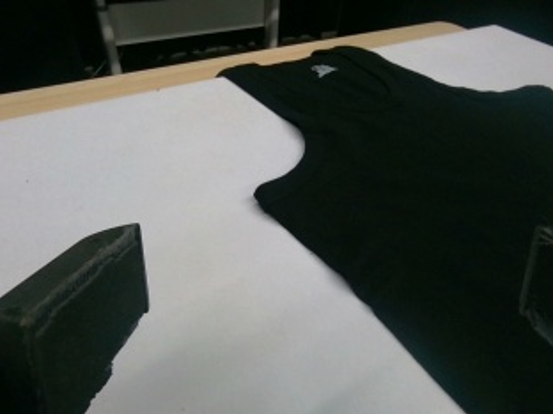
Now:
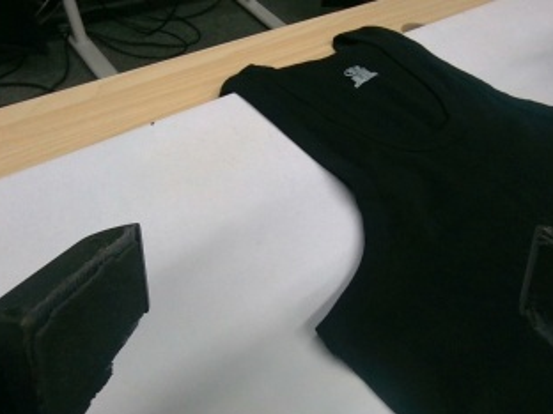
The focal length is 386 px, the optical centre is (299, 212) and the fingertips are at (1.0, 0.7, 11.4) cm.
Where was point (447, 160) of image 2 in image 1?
[383, 117]
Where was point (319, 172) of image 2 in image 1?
[279, 120]
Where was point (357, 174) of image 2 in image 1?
[307, 120]
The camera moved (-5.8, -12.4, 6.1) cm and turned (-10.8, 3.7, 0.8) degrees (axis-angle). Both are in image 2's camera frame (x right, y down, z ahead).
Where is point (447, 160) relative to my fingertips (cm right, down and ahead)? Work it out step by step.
In image 1: (383, 117)
Lens distortion: small
Without the rotation = (383, 117) rotated by (10.8, -3.7, -0.8) degrees = (360, 36)
Shift in y = 36 - 160 = -124 px
Pixels from centre = 36 - 212 = -176 px
Depth = (focal length * move down - pixels from centre * move ahead) / shift = (386 * (-12.4) - (-176) * 6.1) / (-124) = (-4786.4 - (-1073.6)) / (-124) = -3712.8 / (-124) = 29.9 cm
Right of the camera = (x - centre x) * depth / focal length = (447 - 299) * 29.9 / 386 = 11.5 cm
Down from the camera = (y - centre y) * depth / focal length = (160 - 212) * 29.9 / 386 = -4.0 cm
Offset = (right, down, depth) - fingertips = (11.5, -4.0, 29.9) - (1.0, 0.7, 11.4) = (10.5, -4.7, 18.5) cm
Between the fingers? no
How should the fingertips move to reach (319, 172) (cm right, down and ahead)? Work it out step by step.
In image 1: (279, 120)
Lens distortion: small
Without the rotation = (279, 120) rotated by (10.8, -3.7, -0.8) degrees = (250, 38)
Shift in y = 38 - 172 = -134 px
Pixels from centre = 38 - 212 = -174 px
Depth = (focal length * move down - pixels from centre * move ahead) / shift = (386 * (-12.4) - (-174) * 6.1) / (-134) = (-4786.4 - (-1061.4)) / (-134) = -3725 / (-134) = 27.8 cm
Right of the camera = (x - centre x) * depth / focal length = (319 - 299) * 27.8 / 386 = 1.4 cm
Down from the camera = (y - centre y) * depth / focal length = (172 - 212) * 27.8 / 386 = -2.9 cm
Offset = (right, down, depth) - fingertips = (1.4, -2.9, 27.8) - (1.0, 0.7, 11.4) = (0.4, -3.6, 16.4) cm
Between the fingers? no
